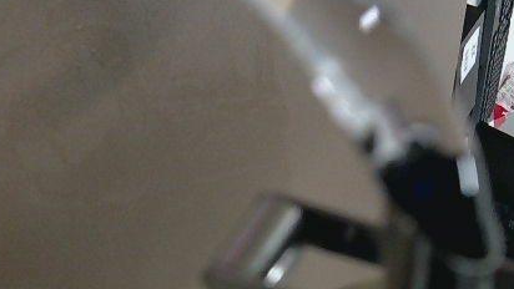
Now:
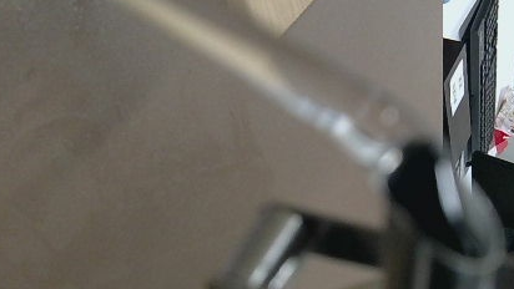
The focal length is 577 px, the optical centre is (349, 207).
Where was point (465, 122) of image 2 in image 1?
[471, 92]
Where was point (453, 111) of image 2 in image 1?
[462, 78]
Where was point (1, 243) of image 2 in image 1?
[18, 148]
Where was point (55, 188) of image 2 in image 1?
[77, 99]
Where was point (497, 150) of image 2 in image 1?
[494, 124]
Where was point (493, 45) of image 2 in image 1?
[507, 17]
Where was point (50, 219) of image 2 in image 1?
[69, 131]
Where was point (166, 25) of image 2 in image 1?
out of view
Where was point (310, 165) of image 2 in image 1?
[323, 112]
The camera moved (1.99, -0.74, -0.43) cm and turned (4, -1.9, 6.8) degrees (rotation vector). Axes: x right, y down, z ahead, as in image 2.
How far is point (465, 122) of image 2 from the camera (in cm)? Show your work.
Match in image 1: (471, 92)
Lens distortion: small
Without the rotation = (471, 92) rotated by (-4, 1.9, -6.8) degrees = (477, 118)
Parallax in x = 477 − 465 = 12 px
Pixels from centre = 477 − 349 = 128 px
Depth = (focal length × move right − pixels from centre × move ahead) ÷ parallax = (577 × 1.99 − 128 × (-0.43)) ÷ 12 = (1148.23 − (-55.04)) ÷ 12 = 1203.27 ÷ 12 = 100.3 cm
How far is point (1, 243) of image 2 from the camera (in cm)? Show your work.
Match in image 1: (18, 148)
Lens distortion: small
Without the rotation = (18, 148) rotated by (-4, 1.9, -6.8) degrees = (41, 227)
Parallax in x = 41 − 1 = 40 px
Pixels from centre = 41 − 349 = -308 px
Depth = (focal length × move right − pixels from centre × move ahead) ÷ parallax = (577 × 1.99 − (-308) × (-0.43)) ÷ 40 = (1148.23 − 132.44) ÷ 40 = 1015.79 ÷ 40 = 25.4 cm
